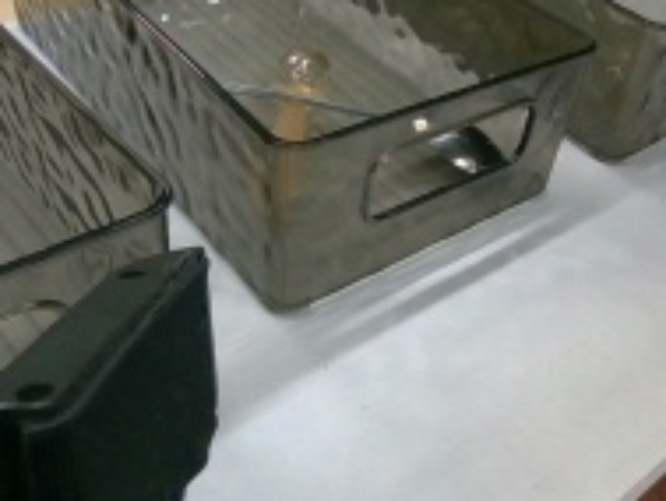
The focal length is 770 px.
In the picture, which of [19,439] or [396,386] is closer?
[19,439]

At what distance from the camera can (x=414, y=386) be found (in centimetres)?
26.3

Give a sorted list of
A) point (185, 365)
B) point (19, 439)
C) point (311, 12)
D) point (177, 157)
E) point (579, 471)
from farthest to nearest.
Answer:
point (311, 12) > point (177, 157) > point (579, 471) > point (185, 365) > point (19, 439)

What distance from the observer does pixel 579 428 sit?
9.95 inches

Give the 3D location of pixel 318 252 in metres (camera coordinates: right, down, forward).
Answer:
(-0.004, 0.000, 0.269)

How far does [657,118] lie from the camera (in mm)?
365

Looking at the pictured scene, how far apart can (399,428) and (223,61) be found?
239 mm

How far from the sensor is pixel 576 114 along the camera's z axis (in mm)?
375

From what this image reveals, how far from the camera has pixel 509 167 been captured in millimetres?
312

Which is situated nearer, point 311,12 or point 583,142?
point 583,142

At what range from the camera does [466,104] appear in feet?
0.87

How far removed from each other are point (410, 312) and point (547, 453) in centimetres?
7.3

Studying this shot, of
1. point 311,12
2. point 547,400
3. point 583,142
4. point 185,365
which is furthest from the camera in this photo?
point 311,12

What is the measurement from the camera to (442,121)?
26.3cm

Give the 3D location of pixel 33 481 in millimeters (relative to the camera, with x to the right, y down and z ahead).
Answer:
(-24, 19, 66)

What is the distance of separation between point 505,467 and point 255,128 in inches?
5.20

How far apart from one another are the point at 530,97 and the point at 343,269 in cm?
9.7

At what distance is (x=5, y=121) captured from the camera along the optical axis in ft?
1.01

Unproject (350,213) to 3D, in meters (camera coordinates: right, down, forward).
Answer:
(0.007, -0.013, 0.266)

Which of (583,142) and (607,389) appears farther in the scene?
(583,142)

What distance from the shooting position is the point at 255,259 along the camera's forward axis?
0.908 ft

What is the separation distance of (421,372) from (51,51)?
24.9 centimetres
